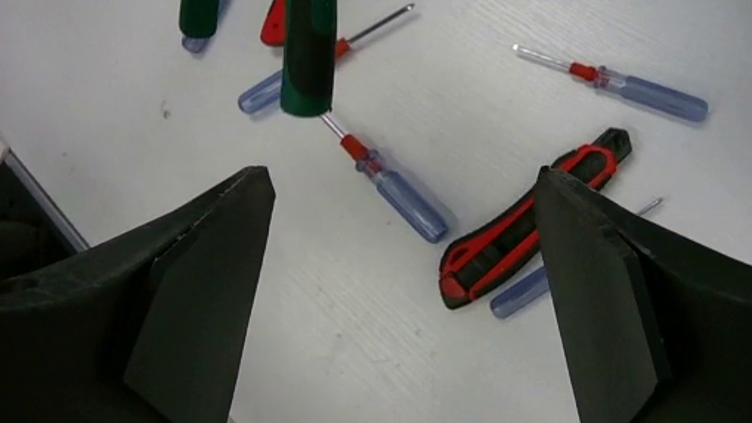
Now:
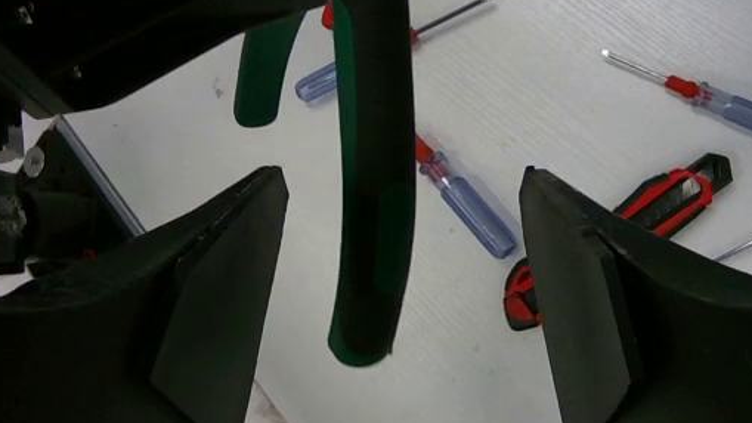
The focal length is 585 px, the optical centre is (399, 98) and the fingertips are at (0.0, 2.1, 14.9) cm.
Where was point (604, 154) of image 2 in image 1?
[521, 138]
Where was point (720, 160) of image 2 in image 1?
[620, 134]
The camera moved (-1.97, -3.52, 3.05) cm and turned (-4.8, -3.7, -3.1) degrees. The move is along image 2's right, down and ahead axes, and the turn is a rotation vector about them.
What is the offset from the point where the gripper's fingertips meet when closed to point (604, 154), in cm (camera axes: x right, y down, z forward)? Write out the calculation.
Match in image 1: (521, 138)
Lens distortion: small
Without the rotation = (521, 138) rotated by (4.8, 3.7, 3.1) degrees = (560, 97)
Disparity in y = 97 - 154 = -57 px
Pixels from centre = 97 - 98 = -1 px
Depth = (focal length × move down - pixels from centre × move ahead) / disparity = (585 × (-3.52) - (-1) × 3.05) / (-57) = (-2059.2 - (-3.05)) / (-57) = -2056.15 / (-57) = 36.1 cm
Right of the camera ≈ 12.8 cm
Down from the camera ≈ 3.5 cm
Offset = (right, down, depth) - fingertips = (12.8, 3.5, 36.1) - (0.0, 2.1, 14.9) = (12.8, 1.4, 21.2) cm
Would closing now pinch that exact spot? no
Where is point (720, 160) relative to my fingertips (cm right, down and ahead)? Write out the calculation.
Match in image 1: (620, 134)
Lens distortion: small
Without the rotation = (620, 134) rotated by (4.8, 3.7, 3.1) degrees = (663, 98)
Disparity in y = 98 - 160 = -62 px
Pixels from centre = 98 - 98 = 0 px
Depth = (focal length × move down - pixels from centre × move ahead) / disparity = (585 × (-3.52) - 0 × 3.05) / (-62) = (-2059.2 - 0) / (-62) = -2059.2 / (-62) = 33.2 cm
Right of the camera ≈ 18.4 cm
Down from the camera ≈ 3.6 cm
Offset = (right, down, depth) - fingertips = (18.4, 3.6, 33.2) - (0.0, 2.1, 14.9) = (18.4, 1.5, 18.3) cm
Would closing now pinch that exact spot? no
